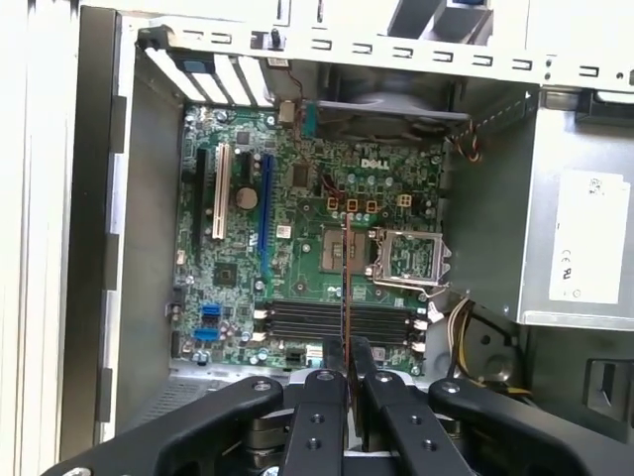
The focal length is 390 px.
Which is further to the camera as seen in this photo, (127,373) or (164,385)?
(164,385)

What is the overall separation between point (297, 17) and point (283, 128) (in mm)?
107

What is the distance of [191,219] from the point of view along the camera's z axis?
36.6 cm

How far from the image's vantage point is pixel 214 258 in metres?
0.37

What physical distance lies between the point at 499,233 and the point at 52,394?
440 millimetres

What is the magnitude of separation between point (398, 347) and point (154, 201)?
10.16 inches

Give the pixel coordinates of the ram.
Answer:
(346, 283)

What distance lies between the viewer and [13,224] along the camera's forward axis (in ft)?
1.25

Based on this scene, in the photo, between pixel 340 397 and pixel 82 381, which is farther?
pixel 82 381

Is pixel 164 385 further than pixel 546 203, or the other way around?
pixel 164 385

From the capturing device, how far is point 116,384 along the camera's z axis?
0.22 meters

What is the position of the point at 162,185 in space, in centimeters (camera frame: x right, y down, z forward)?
(-13.3, -4.9, 33.5)

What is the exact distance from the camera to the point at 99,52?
8.08 inches

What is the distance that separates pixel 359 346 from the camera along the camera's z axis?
15.9 cm

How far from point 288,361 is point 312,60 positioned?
26.1 cm

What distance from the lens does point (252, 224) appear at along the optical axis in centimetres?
36.8

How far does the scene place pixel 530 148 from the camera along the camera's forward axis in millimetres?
232

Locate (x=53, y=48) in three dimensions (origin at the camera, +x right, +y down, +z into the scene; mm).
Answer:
(-254, -187, 373)
